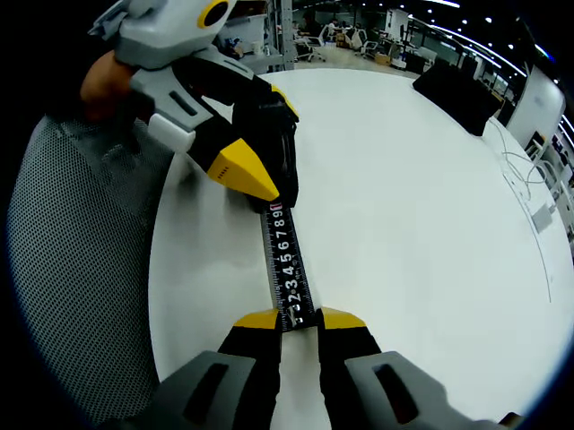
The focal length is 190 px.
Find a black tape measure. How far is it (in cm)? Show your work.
Location: (288, 279)
Edges: (268, 270), (302, 262)
Span in pixels = √((302 - 268)² + (270 - 262)²) = 35 px
Actual span ≈ 2.5 cm
Distance from the camera = focal length · actual span / span in pixels = 190 · 2.5 / 35 = 13.6 cm
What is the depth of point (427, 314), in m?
0.116
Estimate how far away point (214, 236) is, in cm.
15.9
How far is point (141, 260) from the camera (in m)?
0.147
